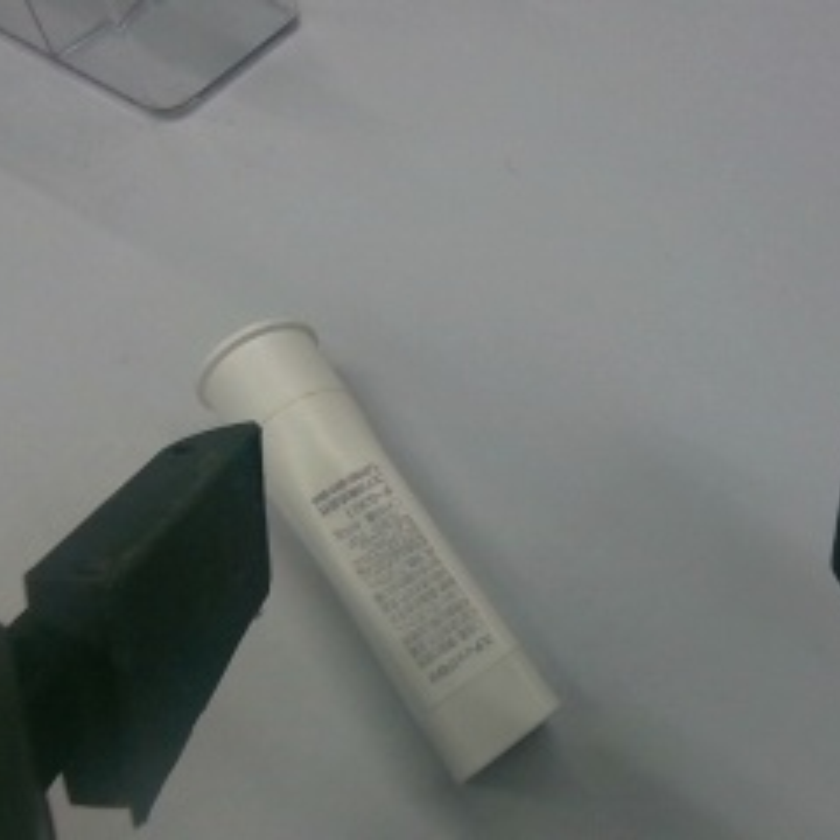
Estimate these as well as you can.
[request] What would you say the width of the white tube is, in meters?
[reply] 0.020 m.
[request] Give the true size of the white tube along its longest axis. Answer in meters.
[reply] 0.088 m.
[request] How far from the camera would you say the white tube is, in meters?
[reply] 0.127 m.
